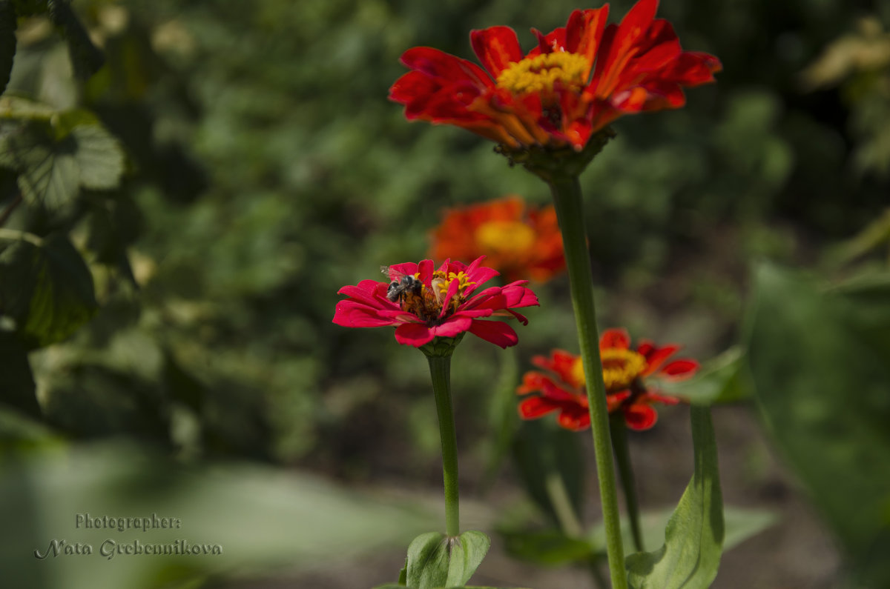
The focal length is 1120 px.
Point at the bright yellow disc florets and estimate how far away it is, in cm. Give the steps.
Location: (544, 72)
Opposite edges: (498, 80), (589, 65)
Apparent span = sqrt((589 - 498)**2 + (80 - 65)**2) = 92 px
Actual span ~ 2.2 cm
Distance from the camera = focal length * actual span / apparent span = 1120 * 2.2 / 92 = 26.8 cm
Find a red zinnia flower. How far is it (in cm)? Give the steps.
Location: (435, 302)
Opposite edges: (339, 302), (537, 302)
Apparent span = 537 - 339 = 198 px
Actual span ~ 4.9 cm
Distance from the camera = focal length * actual span / apparent span = 1120 * 4.9 / 198 = 27.7 cm
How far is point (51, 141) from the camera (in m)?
0.335
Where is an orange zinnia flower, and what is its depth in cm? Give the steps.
Location: (614, 379)
Opposite edges: (518, 393), (698, 367)
Apparent span = sqrt((698 - 518)**2 + (393 - 367)**2) = 182 px
Actual span ~ 5.4 cm
Distance from the camera = focal length * actual span / apparent span = 1120 * 5.4 / 182 = 33.2 cm
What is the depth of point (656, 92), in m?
0.253
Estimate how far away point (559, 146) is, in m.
0.254
